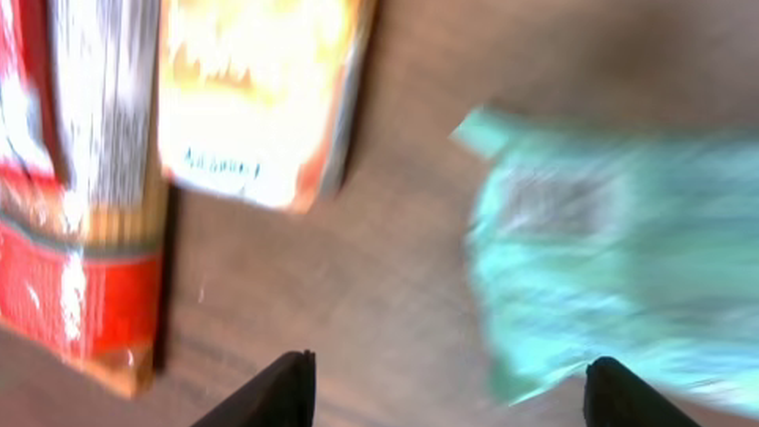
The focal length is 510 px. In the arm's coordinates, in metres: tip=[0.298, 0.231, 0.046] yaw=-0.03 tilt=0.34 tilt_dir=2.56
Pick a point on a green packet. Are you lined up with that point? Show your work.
Green packet: at (736, 259)
Going straight down, the gripper lands at: (511, 267)
Error right in the picture ~ 0.057 m
Error up in the picture ~ 0.010 m
Picture right, in the arm's axes = (cos(yaw), sin(yaw)) = (cos(-0.03), sin(-0.03)) = (1.000, -0.030)
Picture up, in the arm's axes = (-sin(yaw), cos(yaw)) = (0.030, 1.000)
Move = error right * picture right + error up * picture up = 0.057 * (1.000, -0.030) + 0.010 * (0.030, 1.000) = (0.057, 0.008) m
Goal = tip + move = (0.298, 0.231) + (0.057, 0.008) = (0.355, 0.239) m
Length of the move = sqrt(0.057**2 + 0.008**2) = 0.058 m
Lined up (within 0.02 m)? 0.058 >= 0.02, so no
